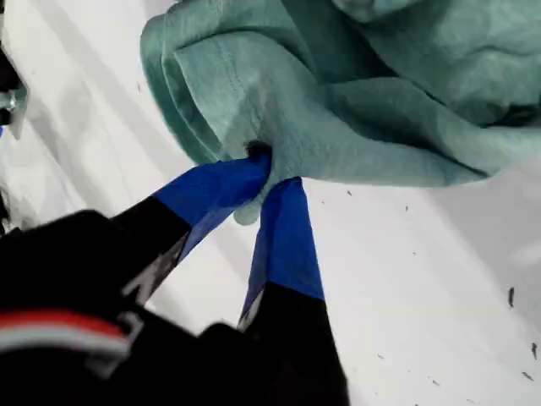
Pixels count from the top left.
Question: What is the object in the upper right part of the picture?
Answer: It is a piece of crumpled green fabric.

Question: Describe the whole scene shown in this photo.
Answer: A dark gripper with blue-tipped fingers is pinching the edge of a crumpled green cloth. The cloth rests on a white surface scattered with small dark marks.

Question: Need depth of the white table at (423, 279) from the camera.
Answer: 22.8 centimeters

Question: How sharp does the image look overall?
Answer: The image is somewhat soft and blurry, with little fine detail visible.

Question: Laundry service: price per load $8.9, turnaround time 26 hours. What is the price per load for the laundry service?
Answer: The price per load is $8.9.

